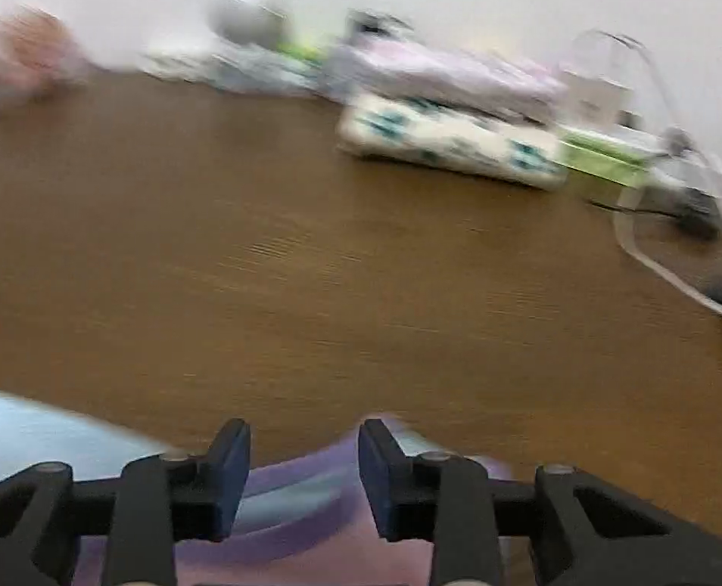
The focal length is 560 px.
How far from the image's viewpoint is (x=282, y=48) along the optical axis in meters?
0.631

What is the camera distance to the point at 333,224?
38.4 centimetres

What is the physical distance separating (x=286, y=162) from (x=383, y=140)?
8.2 cm

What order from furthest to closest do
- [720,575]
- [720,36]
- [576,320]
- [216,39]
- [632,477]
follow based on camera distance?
[216,39] → [720,36] → [576,320] → [632,477] → [720,575]

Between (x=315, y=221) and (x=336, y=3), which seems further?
(x=336, y=3)

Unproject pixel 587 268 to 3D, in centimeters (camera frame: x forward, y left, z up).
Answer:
(37.0, -15.6, 1.7)

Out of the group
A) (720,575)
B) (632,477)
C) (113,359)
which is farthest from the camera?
(113,359)

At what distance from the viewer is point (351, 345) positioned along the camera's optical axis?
0.287 m

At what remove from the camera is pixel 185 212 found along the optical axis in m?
0.380

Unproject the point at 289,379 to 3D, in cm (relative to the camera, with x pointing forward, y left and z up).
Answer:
(26.4, 3.3, -4.1)

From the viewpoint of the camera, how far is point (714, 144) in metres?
0.582

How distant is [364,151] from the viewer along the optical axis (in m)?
0.458

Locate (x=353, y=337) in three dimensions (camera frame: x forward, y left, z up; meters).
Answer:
(0.293, 0.004, -0.023)

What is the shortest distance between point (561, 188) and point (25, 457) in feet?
1.455

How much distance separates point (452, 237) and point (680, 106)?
414 millimetres

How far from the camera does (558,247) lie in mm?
388

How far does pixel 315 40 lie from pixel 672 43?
42.7cm

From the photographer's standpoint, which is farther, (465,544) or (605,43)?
(605,43)

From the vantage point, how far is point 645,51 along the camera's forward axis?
553 mm

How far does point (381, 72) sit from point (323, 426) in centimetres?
29.4

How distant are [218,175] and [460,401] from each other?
27.2 centimetres

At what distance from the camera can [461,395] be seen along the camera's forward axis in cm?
26.6

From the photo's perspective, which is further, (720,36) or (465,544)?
(720,36)
